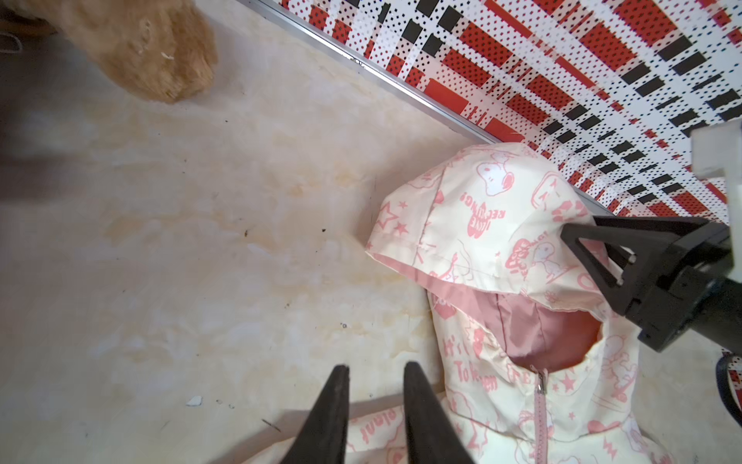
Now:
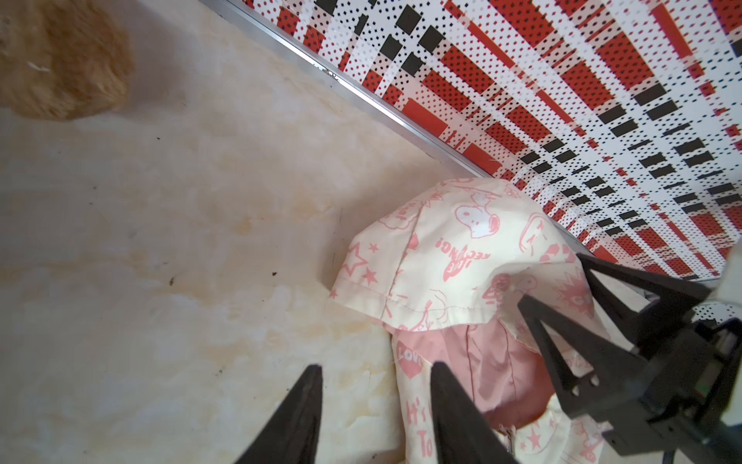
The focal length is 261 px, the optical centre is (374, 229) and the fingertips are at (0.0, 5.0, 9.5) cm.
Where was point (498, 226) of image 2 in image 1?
[511, 183]
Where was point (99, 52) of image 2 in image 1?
[198, 45]
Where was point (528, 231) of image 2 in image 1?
[541, 188]
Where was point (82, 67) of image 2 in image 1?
[189, 57]
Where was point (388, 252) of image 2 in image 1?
[416, 208]
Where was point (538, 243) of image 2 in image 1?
[550, 200]
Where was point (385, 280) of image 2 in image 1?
[415, 231]
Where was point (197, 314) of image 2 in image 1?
[267, 260]
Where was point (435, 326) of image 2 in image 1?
[461, 280]
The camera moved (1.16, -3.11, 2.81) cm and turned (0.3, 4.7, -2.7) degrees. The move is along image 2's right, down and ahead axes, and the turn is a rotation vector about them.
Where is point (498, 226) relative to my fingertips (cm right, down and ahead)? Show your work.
Match in image 1: (511, 183)
Lens distortion: small
With the camera's turn undone = (511, 183) rotated by (-0.3, -4.7, 2.7) degrees = (487, 192)
Disparity in y = 192 - 226 = -34 px
Pixels from centre = 192 - 229 = -37 px
Depth = (focal length * move down - pixels from centre * move ahead) / disparity = (261 * (-3.11) - (-37) * 2.81) / (-34) = (-811.71 - (-103.97)) / (-34) = -707.74 / (-34) = 20.8 cm
Right of the camera = (x - centre x) * depth / focal length = (498 - 374) * 20.8 / 261 = 9.9 cm
Down from the camera = (y - centre y) * depth / focal length = (226 - 229) * 20.8 / 261 = -0.2 cm
From the fingertips = (right, down, depth) - fingertips = (9.9, -0.2, 20.8) - (0.0, 5.0, 9.5) = (9.9, -5.2, 11.3) cm
If I closed now, would that point be between the fingertips? no
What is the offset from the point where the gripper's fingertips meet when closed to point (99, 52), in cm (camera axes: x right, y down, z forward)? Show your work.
Match in image 1: (198, 45)
Lens distortion: small
With the camera's turn undone = (198, 45) rotated by (-0.3, -4.7, 2.7) degrees = (175, 27)
Disparity in x = 175 - 99 = 76 px
Pixels from centre = 175 - 374 = -199 px
Depth = (focal length * move right - pixels from centre * move ahead) / disparity = (261 * 1.16 - (-199) * 2.81) / 76 = (302.76 - (-559.19)) / 76 = 861.95 / 76 = 11.3 cm
Right of the camera ~ -12.0 cm
Down from the camera ~ -7.2 cm
From the fingertips = (right, down, depth) - fingertips = (-12.0, -7.2, 11.3) - (0.0, 5.0, 9.5) = (-12.0, -12.2, 1.8) cm
If I closed now, would that point be between the fingertips? no
